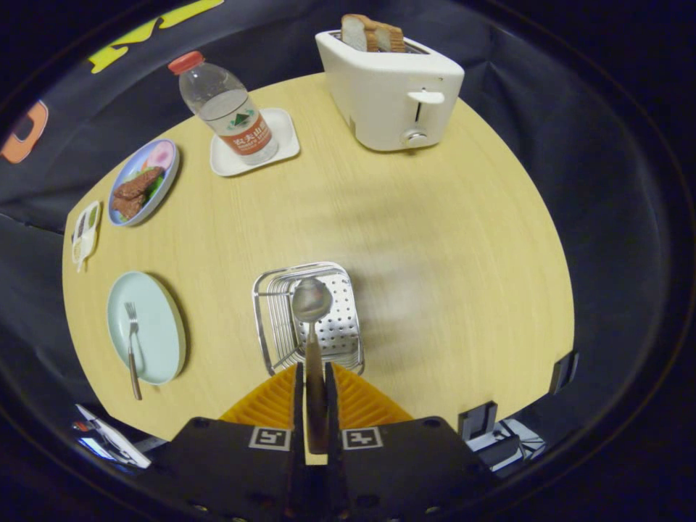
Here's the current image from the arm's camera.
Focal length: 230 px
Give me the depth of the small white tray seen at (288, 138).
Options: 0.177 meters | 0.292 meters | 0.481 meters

0.292 meters

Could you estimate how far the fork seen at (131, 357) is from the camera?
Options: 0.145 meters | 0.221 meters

0.221 meters

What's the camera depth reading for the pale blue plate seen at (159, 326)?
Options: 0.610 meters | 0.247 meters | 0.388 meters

0.247 meters

